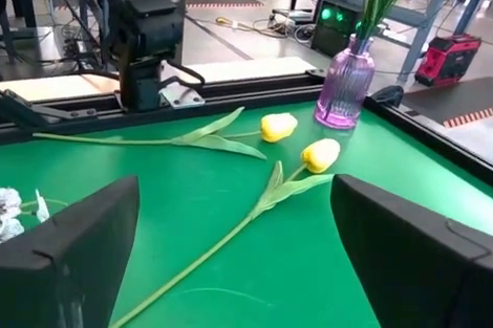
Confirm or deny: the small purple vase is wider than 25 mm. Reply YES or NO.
YES
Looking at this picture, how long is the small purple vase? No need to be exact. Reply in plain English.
Roughly 128 mm.
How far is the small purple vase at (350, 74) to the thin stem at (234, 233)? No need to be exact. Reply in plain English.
Estimated: 294 mm.
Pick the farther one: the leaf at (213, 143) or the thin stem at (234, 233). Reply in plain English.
The leaf.
